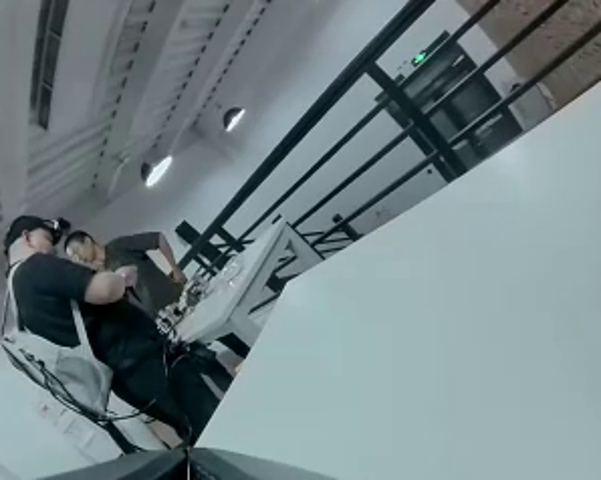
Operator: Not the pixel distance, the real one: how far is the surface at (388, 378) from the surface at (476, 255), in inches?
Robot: 5.2 in
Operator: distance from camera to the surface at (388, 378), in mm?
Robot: 242 mm
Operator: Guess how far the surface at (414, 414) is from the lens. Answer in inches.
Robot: 7.7 in
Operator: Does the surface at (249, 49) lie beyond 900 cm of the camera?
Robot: No
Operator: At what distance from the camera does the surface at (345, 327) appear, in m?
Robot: 0.348 m
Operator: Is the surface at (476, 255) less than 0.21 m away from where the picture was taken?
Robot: No
